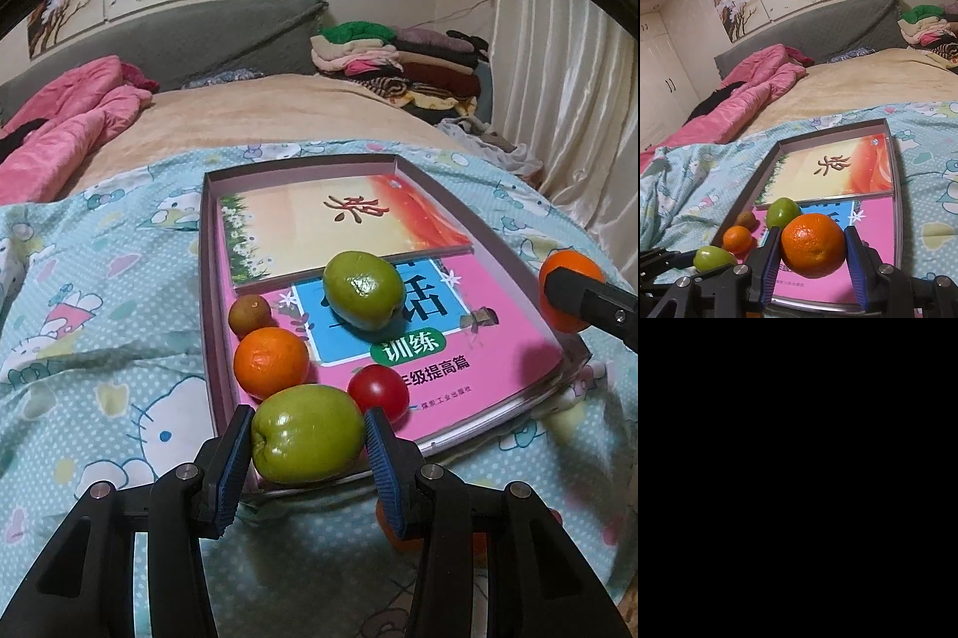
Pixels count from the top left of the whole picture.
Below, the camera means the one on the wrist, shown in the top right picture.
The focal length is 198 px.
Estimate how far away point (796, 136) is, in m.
0.387
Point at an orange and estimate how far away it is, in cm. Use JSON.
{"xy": [813, 246], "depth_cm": 9.7}
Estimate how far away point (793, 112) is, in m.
0.614
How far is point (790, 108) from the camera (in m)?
0.657
